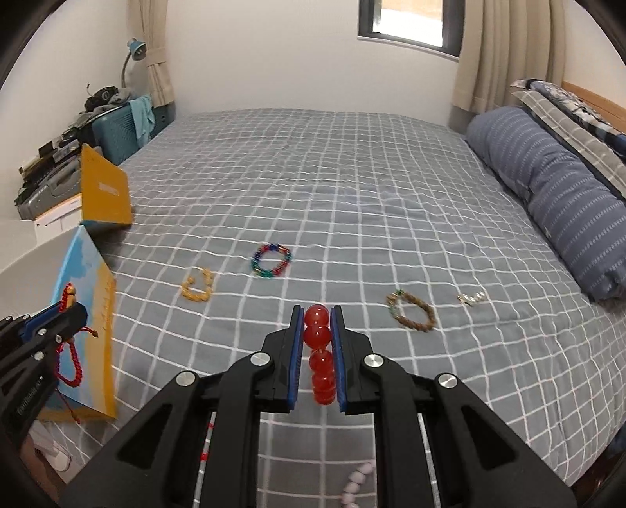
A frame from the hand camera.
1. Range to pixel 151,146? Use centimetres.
80.6 centimetres
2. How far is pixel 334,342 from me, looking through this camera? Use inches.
3.6 inches
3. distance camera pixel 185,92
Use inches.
36.1 inches
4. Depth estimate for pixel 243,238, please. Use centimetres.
38.2 centimetres
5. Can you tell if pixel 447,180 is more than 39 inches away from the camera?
no
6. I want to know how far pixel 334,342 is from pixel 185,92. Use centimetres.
141.6 centimetres
